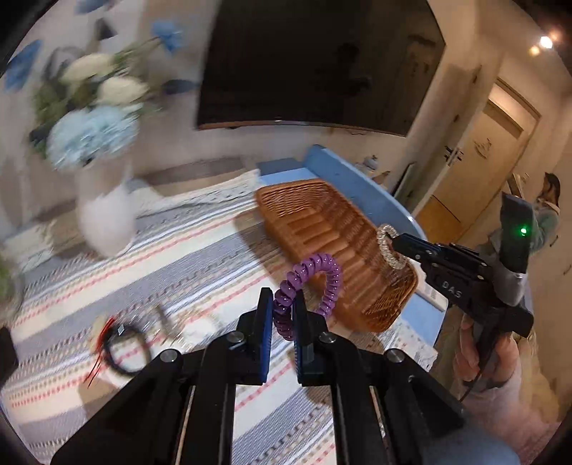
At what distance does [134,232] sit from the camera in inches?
10.96

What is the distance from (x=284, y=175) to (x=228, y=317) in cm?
36.7

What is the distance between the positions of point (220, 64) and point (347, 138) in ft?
1.98

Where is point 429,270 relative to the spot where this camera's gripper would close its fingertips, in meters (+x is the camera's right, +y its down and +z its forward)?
(0.132, -0.005, 0.035)

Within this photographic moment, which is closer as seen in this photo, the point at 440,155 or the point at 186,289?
the point at 186,289

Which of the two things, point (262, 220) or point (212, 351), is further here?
point (262, 220)

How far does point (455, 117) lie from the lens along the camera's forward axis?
4.696ft

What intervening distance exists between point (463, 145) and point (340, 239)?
154.1 centimetres

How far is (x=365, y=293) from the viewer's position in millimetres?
348

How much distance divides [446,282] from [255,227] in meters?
0.31

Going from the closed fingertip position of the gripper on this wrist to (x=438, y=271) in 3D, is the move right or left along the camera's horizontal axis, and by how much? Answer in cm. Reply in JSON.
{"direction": "right", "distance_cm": 13.5}

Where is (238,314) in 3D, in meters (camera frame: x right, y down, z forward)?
(-0.063, 0.103, 0.281)

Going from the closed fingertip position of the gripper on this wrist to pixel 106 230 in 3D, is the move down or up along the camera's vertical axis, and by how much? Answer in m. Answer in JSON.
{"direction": "up", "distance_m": 0.044}

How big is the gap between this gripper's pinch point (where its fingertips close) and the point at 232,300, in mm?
184

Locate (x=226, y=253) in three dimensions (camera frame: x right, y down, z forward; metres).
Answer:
(-0.091, 0.025, 0.338)

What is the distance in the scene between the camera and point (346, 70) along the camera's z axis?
0.33m

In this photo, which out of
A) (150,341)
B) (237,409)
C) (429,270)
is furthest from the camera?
(150,341)

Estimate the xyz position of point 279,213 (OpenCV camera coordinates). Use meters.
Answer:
(-0.009, -0.044, 0.398)

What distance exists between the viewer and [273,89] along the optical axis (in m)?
0.28

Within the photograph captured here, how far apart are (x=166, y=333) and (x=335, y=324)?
0.786 ft

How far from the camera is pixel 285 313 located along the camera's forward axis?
4.68 inches

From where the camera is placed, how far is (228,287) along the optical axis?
30.2cm

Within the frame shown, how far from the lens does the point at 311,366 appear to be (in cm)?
7.0

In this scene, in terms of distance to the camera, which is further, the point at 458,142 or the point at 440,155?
the point at 440,155

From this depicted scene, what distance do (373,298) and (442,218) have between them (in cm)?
289.2

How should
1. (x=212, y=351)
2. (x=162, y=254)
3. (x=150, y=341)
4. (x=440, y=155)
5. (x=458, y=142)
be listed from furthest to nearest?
(x=440, y=155) → (x=458, y=142) → (x=162, y=254) → (x=150, y=341) → (x=212, y=351)

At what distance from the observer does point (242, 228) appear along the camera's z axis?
0.38 metres
